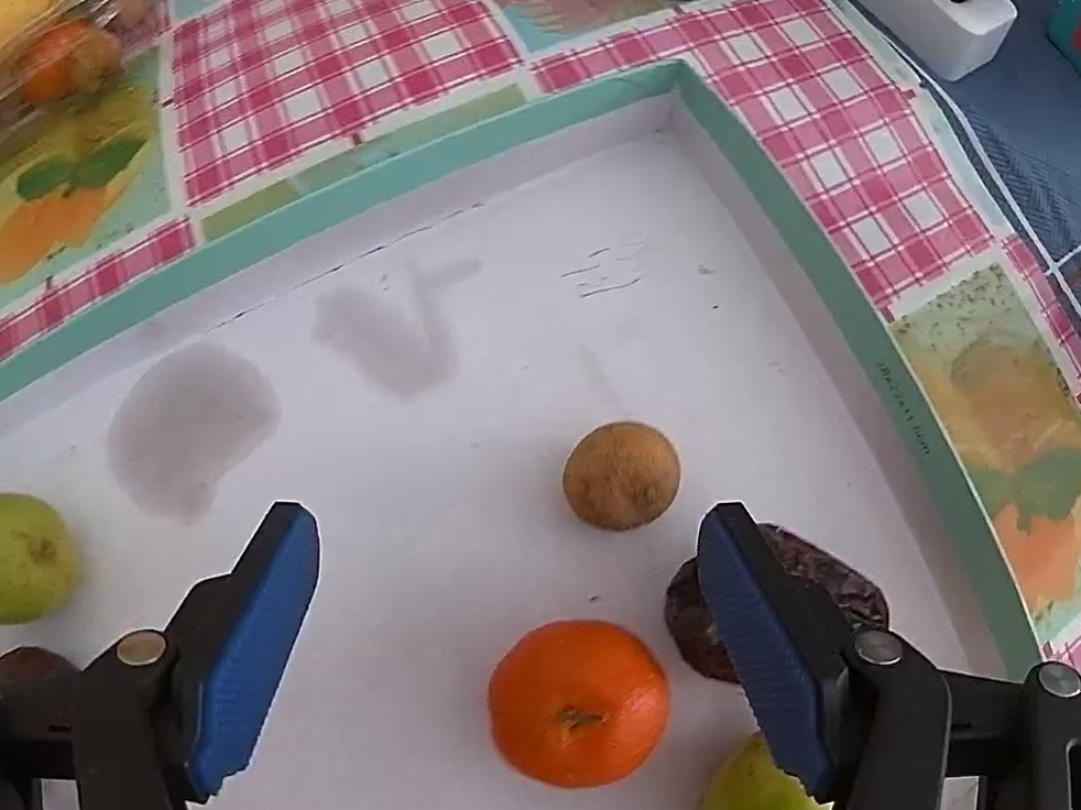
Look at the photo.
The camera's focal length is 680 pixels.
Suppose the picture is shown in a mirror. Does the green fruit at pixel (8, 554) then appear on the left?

No.

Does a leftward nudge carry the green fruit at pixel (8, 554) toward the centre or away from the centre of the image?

Away from the centre.

